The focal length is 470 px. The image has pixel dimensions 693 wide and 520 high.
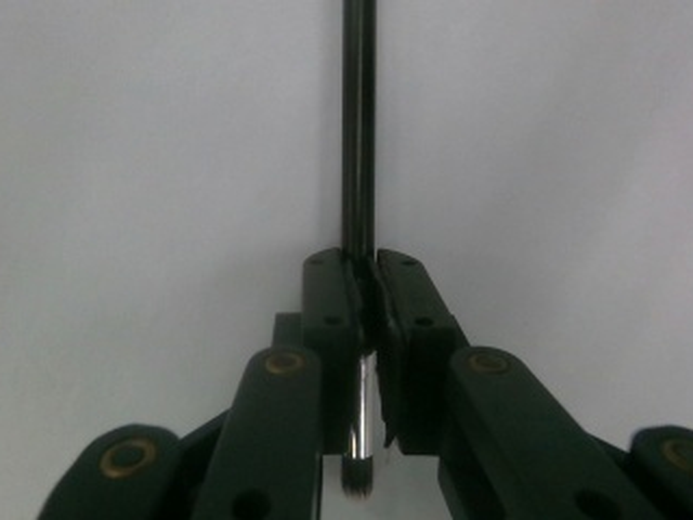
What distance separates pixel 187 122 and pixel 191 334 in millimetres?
48

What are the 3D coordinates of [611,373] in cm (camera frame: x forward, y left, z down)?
(12.5, -6.8, 2.9)

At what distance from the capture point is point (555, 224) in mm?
120

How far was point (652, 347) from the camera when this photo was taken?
12.6cm

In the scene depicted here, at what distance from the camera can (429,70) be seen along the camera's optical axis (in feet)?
0.369

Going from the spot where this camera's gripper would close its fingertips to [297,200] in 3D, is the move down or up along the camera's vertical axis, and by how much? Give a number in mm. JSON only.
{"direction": "up", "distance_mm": 21}

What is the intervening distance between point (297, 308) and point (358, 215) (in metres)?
0.028

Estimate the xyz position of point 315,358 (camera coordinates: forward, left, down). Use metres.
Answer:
(0.069, 0.005, 0.014)

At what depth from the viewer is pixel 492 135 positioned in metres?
0.116

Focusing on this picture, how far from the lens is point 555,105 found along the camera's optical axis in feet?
0.388

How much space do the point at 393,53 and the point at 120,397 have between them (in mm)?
102

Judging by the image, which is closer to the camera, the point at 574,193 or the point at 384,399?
the point at 384,399

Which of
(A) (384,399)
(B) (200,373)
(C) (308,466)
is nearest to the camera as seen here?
(C) (308,466)

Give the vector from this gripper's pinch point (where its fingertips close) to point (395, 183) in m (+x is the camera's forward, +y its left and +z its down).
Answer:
(-0.001, -0.010, -0.026)

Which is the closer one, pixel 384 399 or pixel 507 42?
pixel 384 399

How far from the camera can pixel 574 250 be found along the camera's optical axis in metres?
0.121

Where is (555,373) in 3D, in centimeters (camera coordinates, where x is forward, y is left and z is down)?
(12.2, -5.3, 2.9)

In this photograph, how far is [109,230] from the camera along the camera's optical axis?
10.2 cm

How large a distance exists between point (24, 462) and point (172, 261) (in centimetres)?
5.7

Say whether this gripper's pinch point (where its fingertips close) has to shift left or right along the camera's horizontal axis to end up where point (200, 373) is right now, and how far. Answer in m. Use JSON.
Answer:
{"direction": "left", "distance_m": 0.036}

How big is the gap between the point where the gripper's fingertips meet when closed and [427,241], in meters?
0.021

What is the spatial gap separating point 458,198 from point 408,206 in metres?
0.013

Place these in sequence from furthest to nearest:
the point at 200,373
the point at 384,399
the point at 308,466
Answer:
the point at 200,373 → the point at 384,399 → the point at 308,466

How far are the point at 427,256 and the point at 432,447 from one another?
4.8cm

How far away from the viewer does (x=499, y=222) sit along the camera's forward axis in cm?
11.7

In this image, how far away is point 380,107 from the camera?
0.364ft
